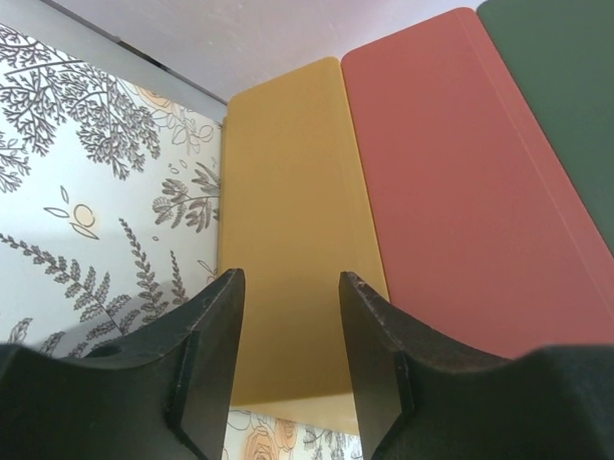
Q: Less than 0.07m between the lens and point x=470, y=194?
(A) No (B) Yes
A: A
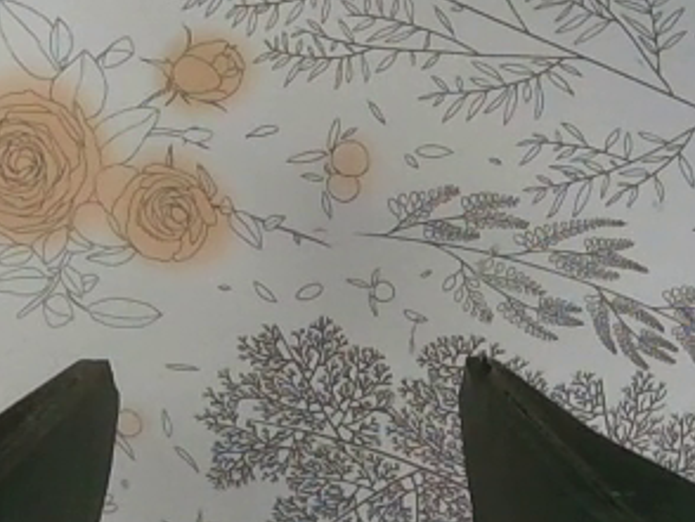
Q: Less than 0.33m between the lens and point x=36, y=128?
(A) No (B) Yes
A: B
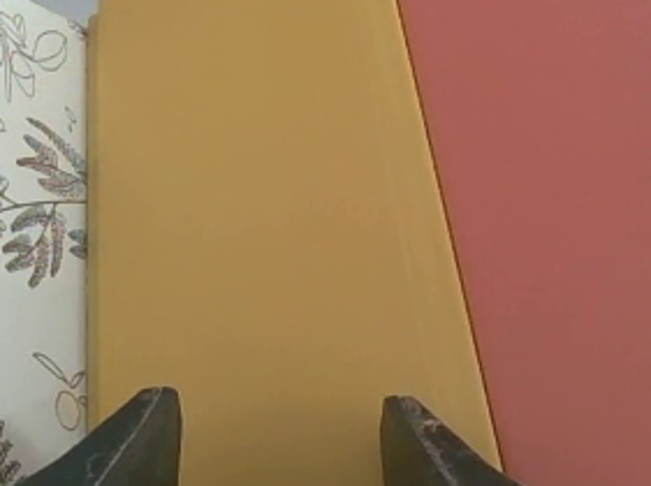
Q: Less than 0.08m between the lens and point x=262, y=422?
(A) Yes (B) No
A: B
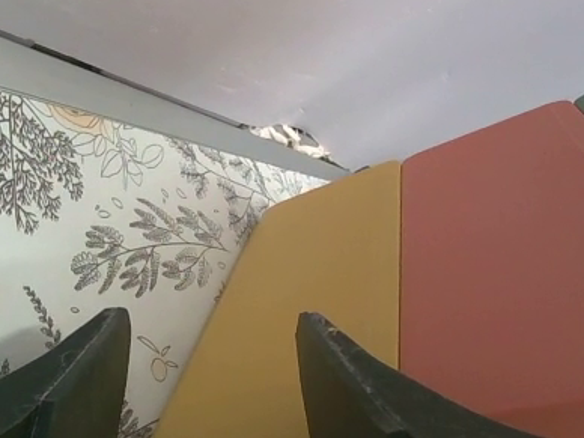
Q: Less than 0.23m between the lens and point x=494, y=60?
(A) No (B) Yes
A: A
